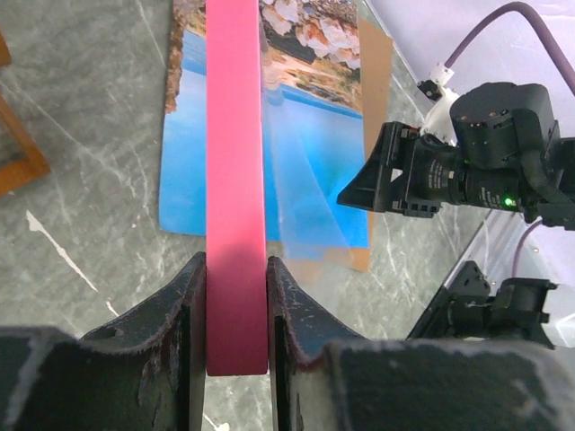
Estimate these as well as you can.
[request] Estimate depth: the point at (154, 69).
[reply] 0.437 meters
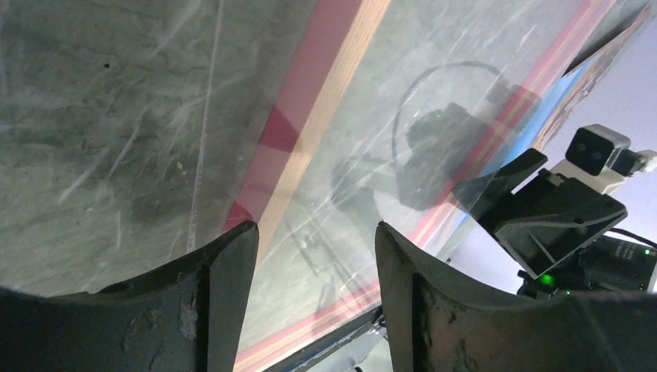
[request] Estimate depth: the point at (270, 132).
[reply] 0.150 meters
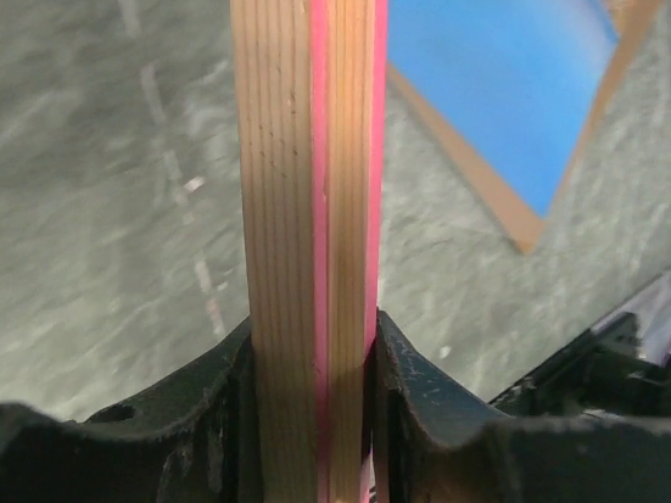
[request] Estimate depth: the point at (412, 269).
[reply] 0.391 meters
